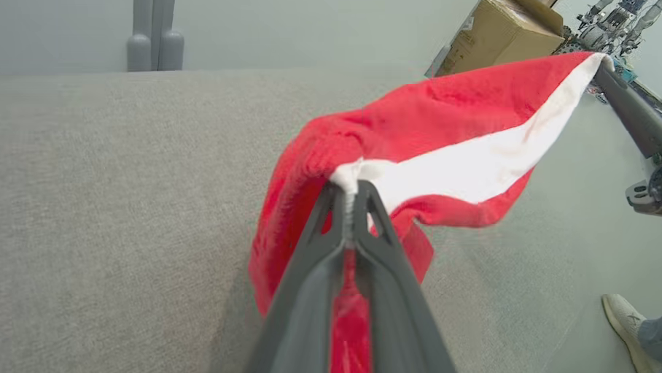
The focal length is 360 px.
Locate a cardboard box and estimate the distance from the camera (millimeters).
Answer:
(499, 31), 1071 millimeters

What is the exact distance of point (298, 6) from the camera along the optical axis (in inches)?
29.34

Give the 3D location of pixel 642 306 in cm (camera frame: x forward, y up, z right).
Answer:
(104.6, -36.9, 95.0)

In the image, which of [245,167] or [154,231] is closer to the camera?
[154,231]

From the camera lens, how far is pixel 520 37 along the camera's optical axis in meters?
1.063

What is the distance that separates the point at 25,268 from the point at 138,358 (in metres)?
0.085

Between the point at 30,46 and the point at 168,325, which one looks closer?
the point at 168,325

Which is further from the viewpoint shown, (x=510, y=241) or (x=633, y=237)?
(x=633, y=237)

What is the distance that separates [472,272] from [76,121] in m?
0.384

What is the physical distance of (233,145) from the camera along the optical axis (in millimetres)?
329

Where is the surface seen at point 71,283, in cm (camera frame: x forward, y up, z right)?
(21.2, -5.8, -15.4)

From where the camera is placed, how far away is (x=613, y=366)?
0.846 m

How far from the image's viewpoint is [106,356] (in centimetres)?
20.0

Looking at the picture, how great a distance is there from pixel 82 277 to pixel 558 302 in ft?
1.506

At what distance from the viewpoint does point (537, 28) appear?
1.119m

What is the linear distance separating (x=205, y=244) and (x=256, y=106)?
17.3cm

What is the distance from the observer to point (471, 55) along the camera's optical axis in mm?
1149

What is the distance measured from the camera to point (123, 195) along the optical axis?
0.257 meters
